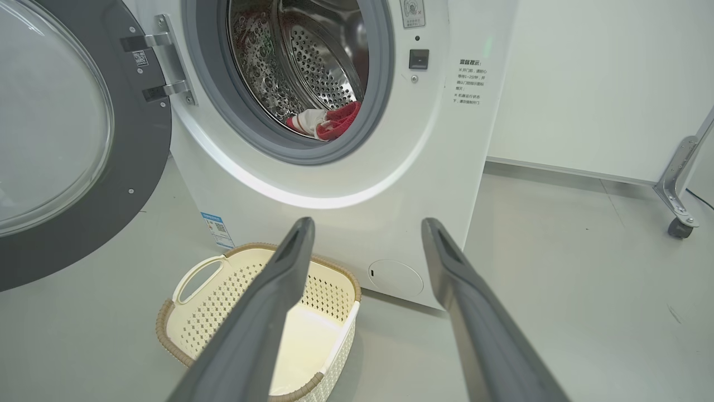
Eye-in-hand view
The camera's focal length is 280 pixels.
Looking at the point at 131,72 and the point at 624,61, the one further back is the point at 624,61.
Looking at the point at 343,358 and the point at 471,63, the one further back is the point at 343,358.
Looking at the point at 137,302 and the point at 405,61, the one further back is the point at 137,302.
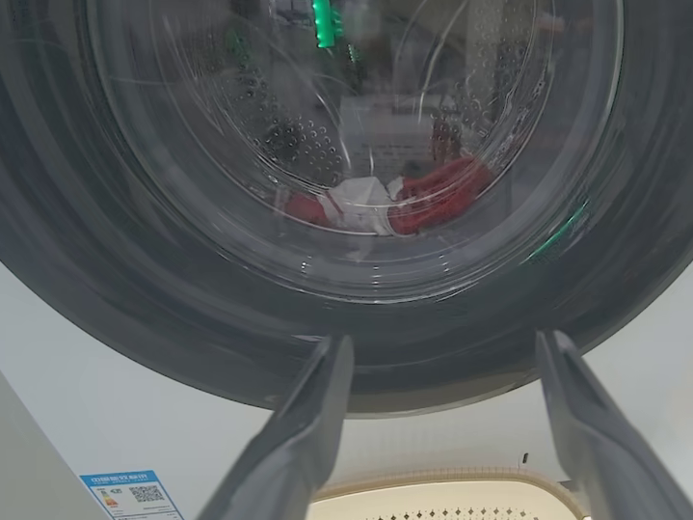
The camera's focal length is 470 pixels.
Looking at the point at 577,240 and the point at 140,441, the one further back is the point at 140,441.
